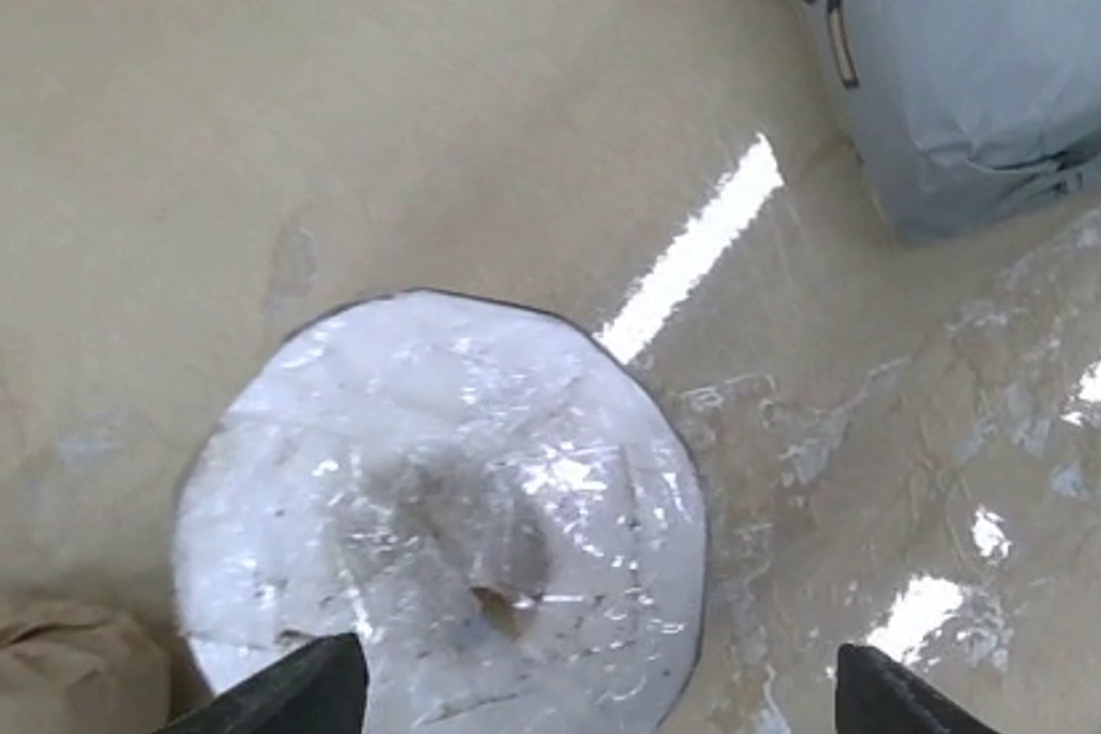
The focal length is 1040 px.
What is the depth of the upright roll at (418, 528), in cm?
19.2
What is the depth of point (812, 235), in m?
0.288
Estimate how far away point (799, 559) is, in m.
0.290
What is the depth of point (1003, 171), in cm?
20.7
